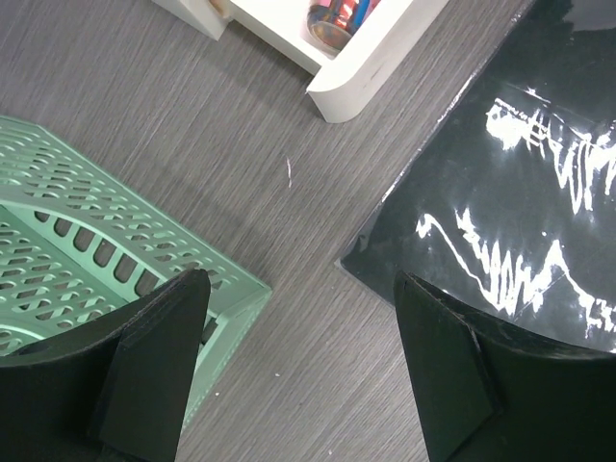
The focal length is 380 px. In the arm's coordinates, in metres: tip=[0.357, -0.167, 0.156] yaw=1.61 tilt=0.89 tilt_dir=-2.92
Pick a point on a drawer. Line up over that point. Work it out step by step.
Drawer: at (349, 77)
Spot straight below the gripper: (342, 256)
Gap right in the picture ≈ 0.013 m
Gap up in the picture ≈ 0.103 m
Picture right, in the arm's axes = (cos(yaw), sin(yaw)) = (cos(1.61), sin(1.61)) = (-0.039, 0.999)
Picture up, in the arm's axes = (-sin(yaw), cos(yaw)) = (-0.999, -0.039)
Move = gap right × picture right + gap up × picture up = 0.013 × (-0.039, 0.999) + 0.103 × (-0.999, -0.039) = (-0.103, 0.009) m
Target = tip + move = (0.357, -0.167) + (-0.103, 0.009) = (0.254, -0.158) m
Length of the move = √((-0.103)² + 0.009²) = 0.103 m
Lined up already (within 0.02 m)? 0.103 ≥ 0.02, so no
